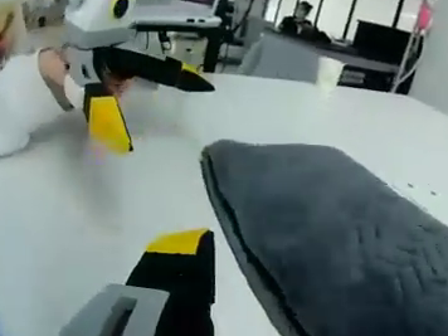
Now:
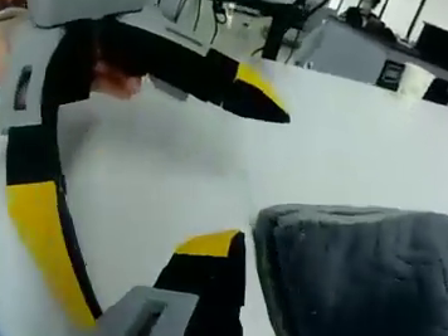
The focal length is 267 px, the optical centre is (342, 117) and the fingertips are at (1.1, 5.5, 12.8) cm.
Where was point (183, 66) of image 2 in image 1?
[154, 68]
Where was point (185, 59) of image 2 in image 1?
[155, 64]
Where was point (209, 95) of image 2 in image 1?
[171, 82]
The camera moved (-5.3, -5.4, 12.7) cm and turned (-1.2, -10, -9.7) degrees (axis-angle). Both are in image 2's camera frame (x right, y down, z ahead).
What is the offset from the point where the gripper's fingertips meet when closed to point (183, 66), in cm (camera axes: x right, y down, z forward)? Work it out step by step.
Match in image 1: (154, 68)
Lens distortion: too large to triangulate
Estimated depth: about 14.5 cm
Right of the camera: about -10.1 cm
Down from the camera: about -3.3 cm
Offset = (right, down, depth) - fingertips = (-10.1, -3.3, 14.5) - (1.1, 5.5, 12.8) = (-11.2, -8.8, 1.7) cm
Would the fingertips close on that exact spot? no
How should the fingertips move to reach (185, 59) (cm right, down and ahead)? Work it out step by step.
Match in image 1: (155, 64)
Lens distortion: too large to triangulate
Estimated depth: about 14.3 cm
Right of the camera: about -9.8 cm
Down from the camera: about -3.6 cm
Offset = (right, down, depth) - fingertips = (-9.8, -3.6, 14.3) - (1.1, 5.5, 12.8) = (-10.9, -9.1, 1.5) cm
Would the fingertips close on that exact spot? no
